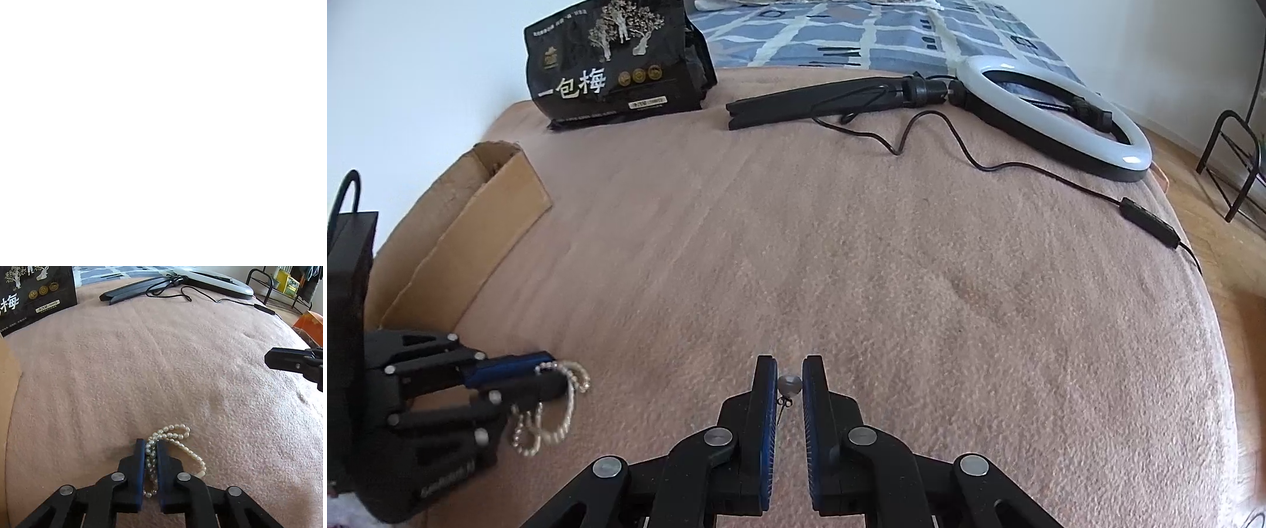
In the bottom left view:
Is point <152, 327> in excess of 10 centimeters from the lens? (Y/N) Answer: Y
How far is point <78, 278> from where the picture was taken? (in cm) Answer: That's 40.7 centimeters.
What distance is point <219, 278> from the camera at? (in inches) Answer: About 16.4 inches.
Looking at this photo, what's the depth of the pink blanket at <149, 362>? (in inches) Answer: It's roughly 6.5 inches from the lens.
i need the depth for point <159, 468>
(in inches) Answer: Maybe 3.4 inches.
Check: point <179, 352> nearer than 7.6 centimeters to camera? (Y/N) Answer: N
